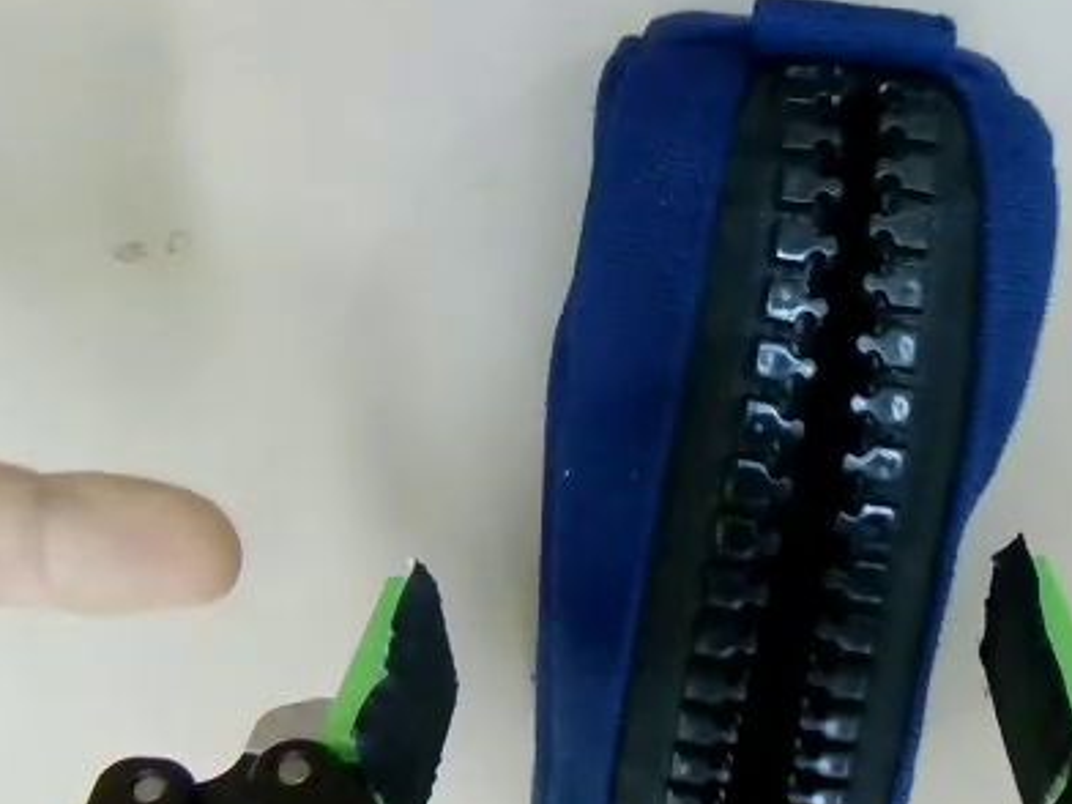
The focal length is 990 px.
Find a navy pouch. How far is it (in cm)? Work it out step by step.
Pixel: (805, 304)
Endpoints: (549, 437), (969, 511)
Apparent size = sqrt((969 - 549)**2 + (511 - 437)**2) = 426 px
Real size ~ 5.8 cm
Distance from the camera = focal length * real size / apparent size = 990 * 5.8 / 426 = 13.5 cm
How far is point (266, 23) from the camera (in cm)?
20.3
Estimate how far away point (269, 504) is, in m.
0.235
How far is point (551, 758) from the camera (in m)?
0.150
